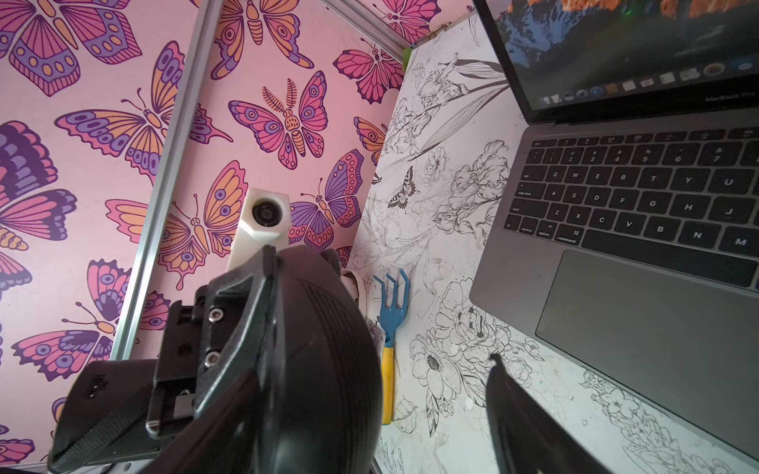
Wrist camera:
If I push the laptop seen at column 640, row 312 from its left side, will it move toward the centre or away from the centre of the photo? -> away from the centre
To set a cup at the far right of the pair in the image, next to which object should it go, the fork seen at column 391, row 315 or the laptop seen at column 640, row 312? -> the laptop
